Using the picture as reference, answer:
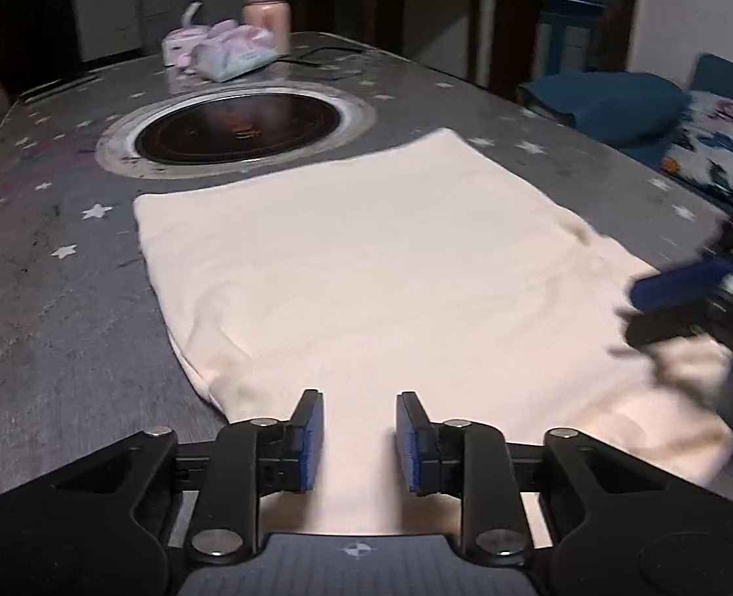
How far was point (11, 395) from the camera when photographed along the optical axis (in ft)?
0.670

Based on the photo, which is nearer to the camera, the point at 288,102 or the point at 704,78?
the point at 288,102

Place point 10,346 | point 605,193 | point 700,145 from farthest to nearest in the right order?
point 700,145, point 605,193, point 10,346

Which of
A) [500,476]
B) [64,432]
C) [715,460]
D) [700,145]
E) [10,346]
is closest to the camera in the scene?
[500,476]

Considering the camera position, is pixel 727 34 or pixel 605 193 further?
pixel 727 34

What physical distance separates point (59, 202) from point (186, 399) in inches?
11.04

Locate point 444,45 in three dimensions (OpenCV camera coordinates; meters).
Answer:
(0.479, -1.532, 2.668)

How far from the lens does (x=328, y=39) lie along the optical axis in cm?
91.6

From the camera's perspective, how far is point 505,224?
12.80 inches

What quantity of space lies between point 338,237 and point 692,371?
226mm

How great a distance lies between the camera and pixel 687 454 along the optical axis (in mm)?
171

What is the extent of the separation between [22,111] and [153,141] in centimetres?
42.9

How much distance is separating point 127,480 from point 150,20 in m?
4.942

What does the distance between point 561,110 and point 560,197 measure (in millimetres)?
970

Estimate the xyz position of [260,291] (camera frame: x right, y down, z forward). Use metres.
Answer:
(-0.058, -0.004, 0.264)

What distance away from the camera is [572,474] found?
0.254ft

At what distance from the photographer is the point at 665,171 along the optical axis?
1215mm

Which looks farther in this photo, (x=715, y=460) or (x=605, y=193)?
(x=605, y=193)

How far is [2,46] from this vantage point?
308.4 cm

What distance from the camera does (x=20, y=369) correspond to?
219 mm

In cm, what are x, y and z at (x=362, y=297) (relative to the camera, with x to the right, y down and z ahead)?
(-0.2, 0.0, 26.3)

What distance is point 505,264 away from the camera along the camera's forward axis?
0.289 metres

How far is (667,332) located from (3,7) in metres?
5.114
